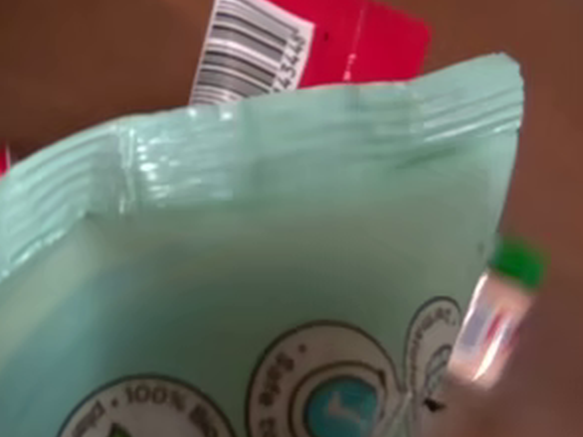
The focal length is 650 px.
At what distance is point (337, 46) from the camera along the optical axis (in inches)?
15.59

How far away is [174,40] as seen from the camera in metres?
0.349

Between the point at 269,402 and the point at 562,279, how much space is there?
18.80 inches

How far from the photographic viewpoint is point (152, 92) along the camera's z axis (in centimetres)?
34.6

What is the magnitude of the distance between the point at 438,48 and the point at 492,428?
0.889 feet

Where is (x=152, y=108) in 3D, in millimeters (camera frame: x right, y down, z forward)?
(-76, -60, 346)

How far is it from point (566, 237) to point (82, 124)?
1.193 feet

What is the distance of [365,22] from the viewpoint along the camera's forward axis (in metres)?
0.405

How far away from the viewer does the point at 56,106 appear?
322mm

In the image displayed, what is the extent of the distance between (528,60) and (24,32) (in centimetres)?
34.2

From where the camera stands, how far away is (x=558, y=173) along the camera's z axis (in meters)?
0.493

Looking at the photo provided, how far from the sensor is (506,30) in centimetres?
46.2

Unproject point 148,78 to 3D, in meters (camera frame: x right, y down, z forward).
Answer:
(-0.078, -0.076, 0.344)

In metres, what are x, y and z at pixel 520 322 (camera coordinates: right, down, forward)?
(0.165, 0.076, 0.484)

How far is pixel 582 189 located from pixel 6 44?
41.6cm

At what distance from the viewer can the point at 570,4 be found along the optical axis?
0.489 metres

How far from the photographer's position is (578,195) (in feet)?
1.656
